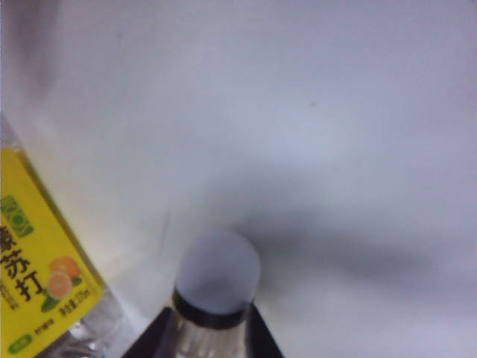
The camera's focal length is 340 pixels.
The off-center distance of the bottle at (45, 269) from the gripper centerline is 78 millimetres left.
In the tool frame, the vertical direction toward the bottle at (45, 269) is down.
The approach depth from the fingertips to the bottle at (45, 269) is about 45 millimetres.
